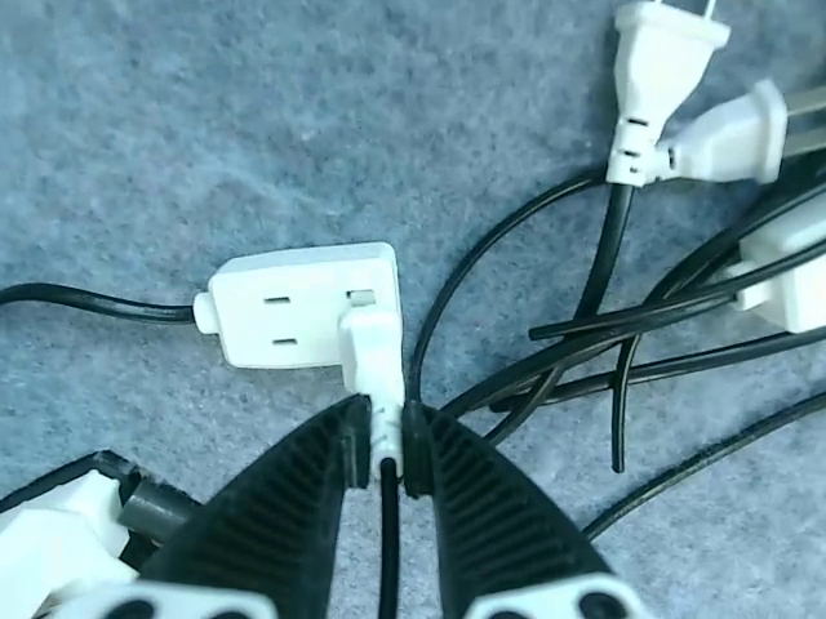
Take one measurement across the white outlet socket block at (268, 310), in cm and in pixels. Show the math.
True size ≈ 5.7 cm
Opposite edges: (196, 317), (399, 300)
Apparent size = sqrt((399 - 196)^2 + (317 - 300)^2) = 204 px
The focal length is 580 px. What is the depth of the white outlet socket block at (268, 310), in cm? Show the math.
Distance = focal length * true size / apparent size = 580 * 5.7 / 204 = 16.2 cm
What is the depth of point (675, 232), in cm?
16.2
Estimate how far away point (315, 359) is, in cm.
16.0
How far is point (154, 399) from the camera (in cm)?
18.7
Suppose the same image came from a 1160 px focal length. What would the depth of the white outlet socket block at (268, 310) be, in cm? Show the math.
Distance = focal length * true size / apparent size = 1160 * 5.7 / 204 = 32.4 cm
